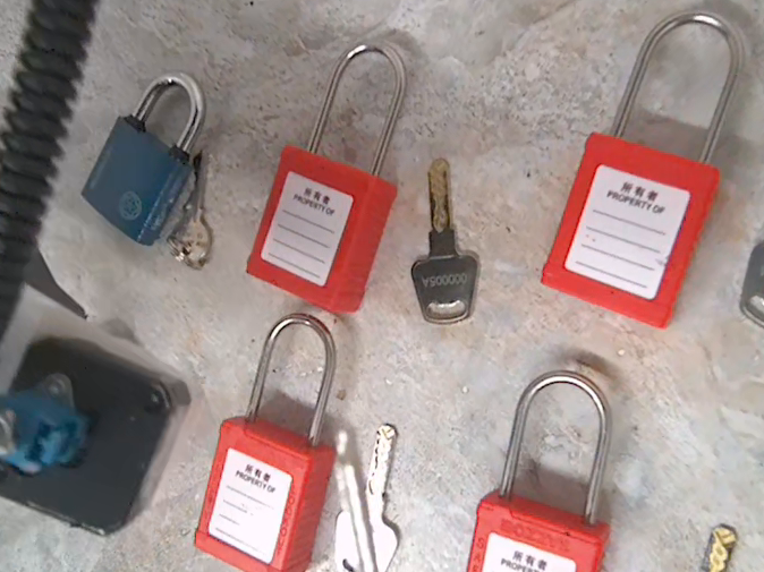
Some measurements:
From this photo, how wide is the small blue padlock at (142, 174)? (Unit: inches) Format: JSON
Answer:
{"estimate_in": 1.5}
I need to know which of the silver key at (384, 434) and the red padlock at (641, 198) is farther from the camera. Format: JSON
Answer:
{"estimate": "silver key"}
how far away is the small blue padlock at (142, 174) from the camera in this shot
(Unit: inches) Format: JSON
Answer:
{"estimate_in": 11.7}
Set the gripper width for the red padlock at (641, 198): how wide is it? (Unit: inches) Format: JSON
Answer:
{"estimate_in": 1.5}
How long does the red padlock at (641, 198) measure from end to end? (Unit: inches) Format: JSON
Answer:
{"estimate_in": 3.7}
